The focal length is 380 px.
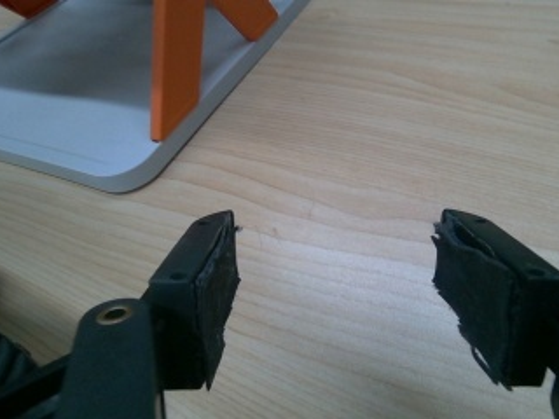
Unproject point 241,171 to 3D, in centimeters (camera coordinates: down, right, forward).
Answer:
(-2.0, -2.0, 20.3)

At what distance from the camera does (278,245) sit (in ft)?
0.56

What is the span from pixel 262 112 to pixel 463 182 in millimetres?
122

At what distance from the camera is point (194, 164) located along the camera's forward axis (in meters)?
0.21

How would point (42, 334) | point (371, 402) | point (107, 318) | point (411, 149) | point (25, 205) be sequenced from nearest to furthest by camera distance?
point (107, 318) → point (371, 402) → point (42, 334) → point (411, 149) → point (25, 205)

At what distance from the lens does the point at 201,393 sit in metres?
0.14

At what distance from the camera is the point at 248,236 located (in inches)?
6.97

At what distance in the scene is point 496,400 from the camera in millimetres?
119

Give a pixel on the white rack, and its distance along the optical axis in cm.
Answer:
(48, 123), 24.9 cm

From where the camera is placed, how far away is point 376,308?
14.5cm

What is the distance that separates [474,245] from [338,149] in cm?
12.7

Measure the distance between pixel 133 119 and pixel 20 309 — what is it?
117mm

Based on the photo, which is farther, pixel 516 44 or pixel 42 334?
pixel 516 44

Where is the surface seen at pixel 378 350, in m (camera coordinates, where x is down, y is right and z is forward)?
(0.051, 0.036, 0.135)

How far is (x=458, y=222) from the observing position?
89mm

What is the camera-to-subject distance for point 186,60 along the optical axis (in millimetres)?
207

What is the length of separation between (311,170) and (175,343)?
0.448 feet

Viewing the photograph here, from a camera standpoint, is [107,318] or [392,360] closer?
[107,318]
